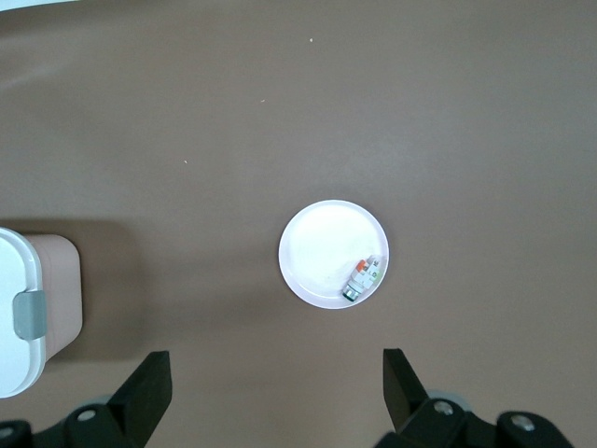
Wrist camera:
### Checking: how far is the spot at pixel column 576, row 413 from my camera right now?
24.9 inches

### Tell me the distance between the camera and the spot at pixel column 163, row 48.
23.8 inches

### Which is more close to camera, the spot at pixel column 46, row 384 or the spot at pixel column 50, row 336?
the spot at pixel column 50, row 336

### What is the depth value of the spot at pixel column 202, row 183?
24.4 inches

### I want to know how far the spot at pixel column 50, row 336 is from the spot at pixel column 163, row 48.
19.3 inches

